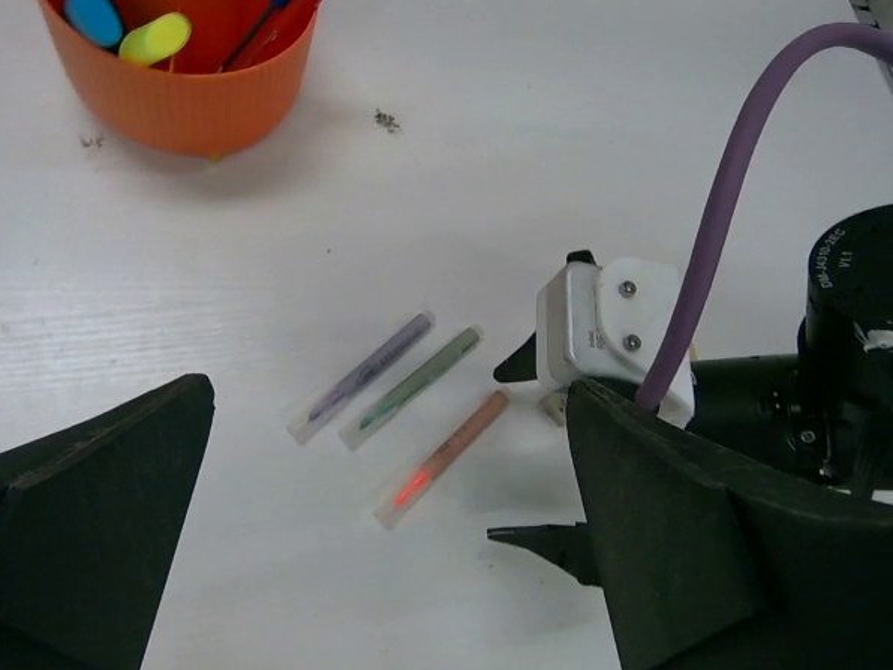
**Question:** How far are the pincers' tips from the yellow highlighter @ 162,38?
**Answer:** Measured from the fingertips, the yellow highlighter @ 162,38 is 8.8 inches away.

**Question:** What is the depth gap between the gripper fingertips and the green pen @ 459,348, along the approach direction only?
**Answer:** The remaining forward travel before the fingers are even with the green pen @ 459,348 is 5.9 inches.

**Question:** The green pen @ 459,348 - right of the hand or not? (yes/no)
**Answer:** Yes

